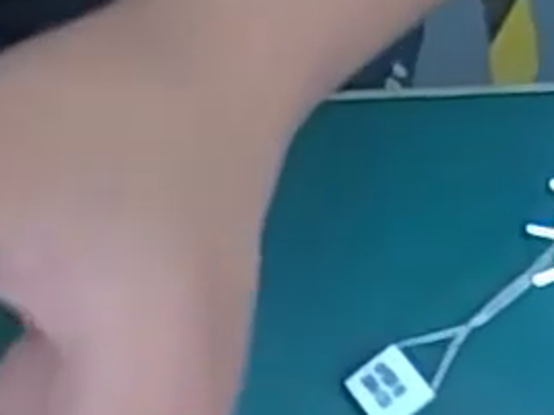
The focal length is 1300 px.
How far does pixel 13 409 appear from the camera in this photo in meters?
0.278

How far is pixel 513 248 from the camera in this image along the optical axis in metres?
0.332

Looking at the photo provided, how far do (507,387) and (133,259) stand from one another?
0.130 m

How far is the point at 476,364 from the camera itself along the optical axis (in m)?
0.327

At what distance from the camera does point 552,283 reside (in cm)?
32.9

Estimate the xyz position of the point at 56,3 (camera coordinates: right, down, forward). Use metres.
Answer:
(-0.075, -0.070, 0.442)

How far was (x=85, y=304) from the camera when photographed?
8.98 inches

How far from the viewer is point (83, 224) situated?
23.3 cm

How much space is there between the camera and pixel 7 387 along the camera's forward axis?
0.282 m

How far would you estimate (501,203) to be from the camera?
0.345 metres

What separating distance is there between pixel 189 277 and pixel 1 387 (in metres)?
0.073

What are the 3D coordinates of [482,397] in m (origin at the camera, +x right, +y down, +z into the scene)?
(0.050, 0.047, 0.326)

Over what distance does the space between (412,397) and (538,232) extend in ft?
0.179

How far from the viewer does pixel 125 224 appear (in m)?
0.235

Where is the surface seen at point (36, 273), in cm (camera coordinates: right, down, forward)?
(-4.3, 1.2, 23.0)

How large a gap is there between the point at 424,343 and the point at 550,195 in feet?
0.170
